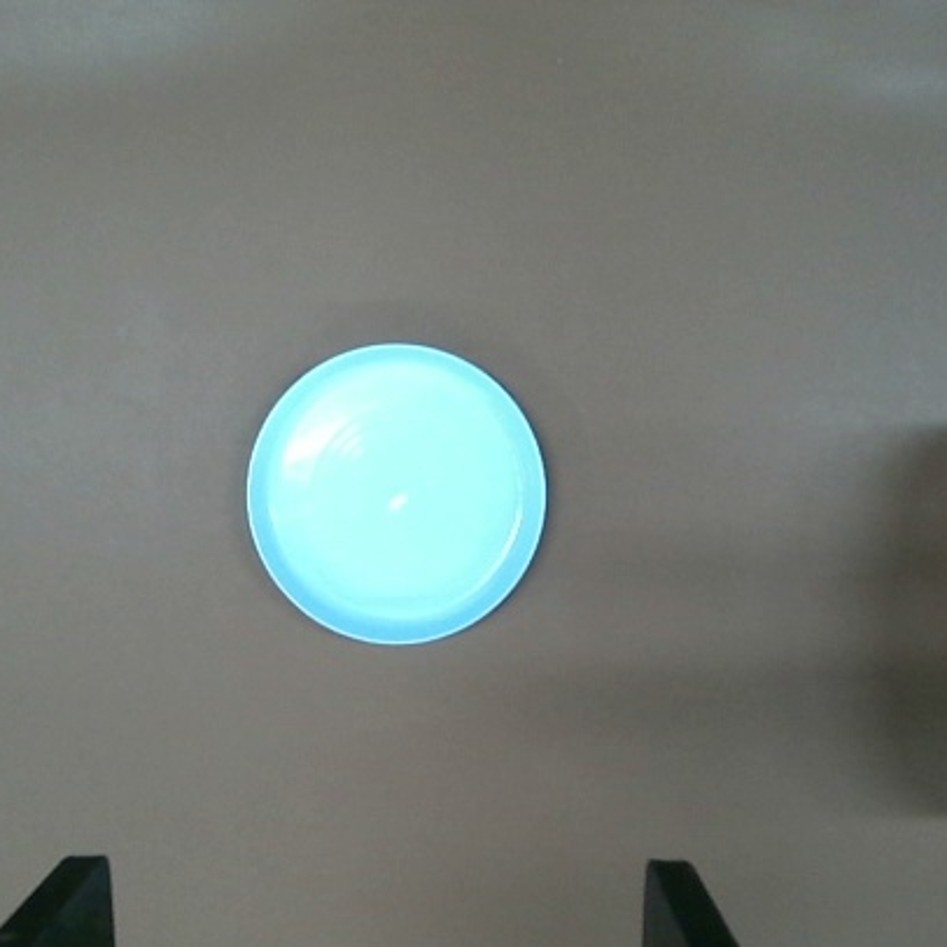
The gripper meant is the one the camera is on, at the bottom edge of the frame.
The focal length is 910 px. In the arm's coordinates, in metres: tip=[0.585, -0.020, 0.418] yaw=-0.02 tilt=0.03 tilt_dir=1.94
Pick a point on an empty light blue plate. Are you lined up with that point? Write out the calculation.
Empty light blue plate: pixel (397, 490)
Going straight down, the gripper lands at: (426, 629)
Offset right in the image ~ -0.017 m
Offset up in the image ~ 0.088 m
Image right, in the arm's axes = (cos(yaw), sin(yaw)) = (cos(-0.02), sin(-0.02)) = (1.000, -0.020)
Image up, in the arm's axes = (-sin(yaw), cos(yaw)) = (0.020, 1.000)
Move = offset right * image right + offset up * image up = -0.017 * (1.000, -0.020) + 0.088 * (0.020, 1.000) = (-0.015, 0.088) m
Goal = tip + move = (0.585, -0.020) + (-0.015, 0.088) = (0.570, 0.068) m
Length of the move = sqrt((-0.015)**2 + 0.088**2) = 0.089 m
Lined up (within 0.02 m)? 0.089 >= 0.02, so no
